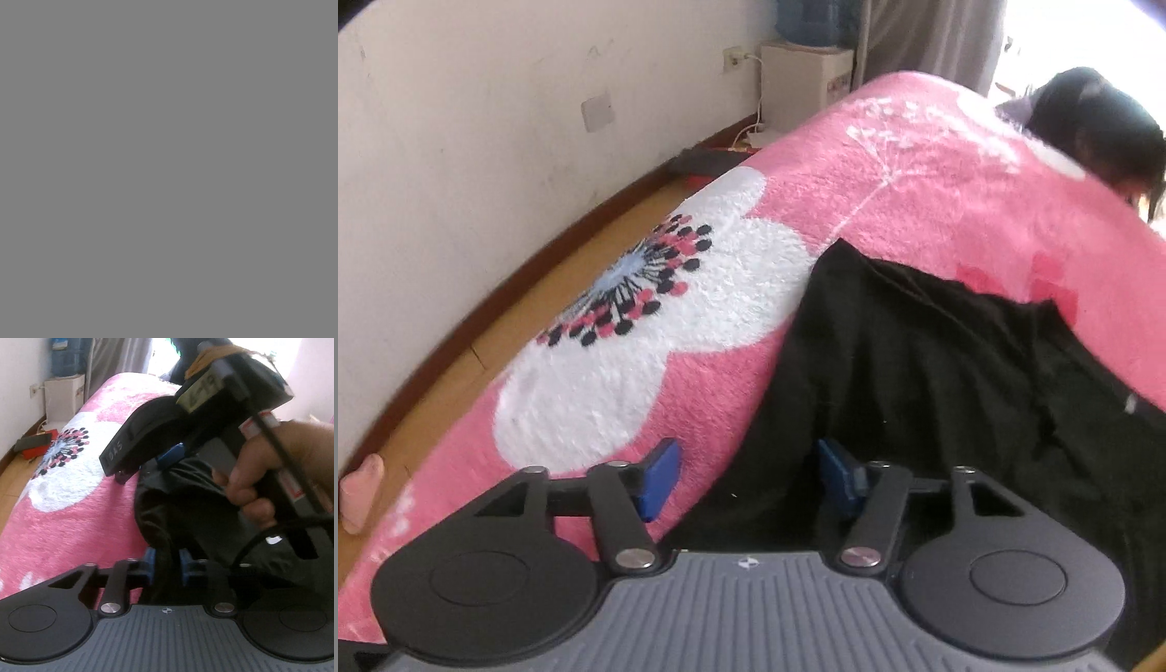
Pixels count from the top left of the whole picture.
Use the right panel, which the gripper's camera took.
Q: Please report how much more distance separates the camera from the wooden floor at pixel column 509, row 337 than from the white wall at pixel column 467, row 129. Reply in plain English.
A: Roughly 28.5 cm.
Q: How far does the white wall at pixel column 467, row 129 sit from the crumpled black cloth garment at pixel column 932, row 362? Reply in plain English.
A: I get 87.4 cm.
Q: The crumpled black cloth garment at pixel column 932, row 362 is how far from the camera? Reply in plain English.
A: The camera is 16.5 cm from the crumpled black cloth garment at pixel column 932, row 362.
Q: Depth to the point at column 779, row 270, please. Reply in plain English.
A: Around 20.9 cm.
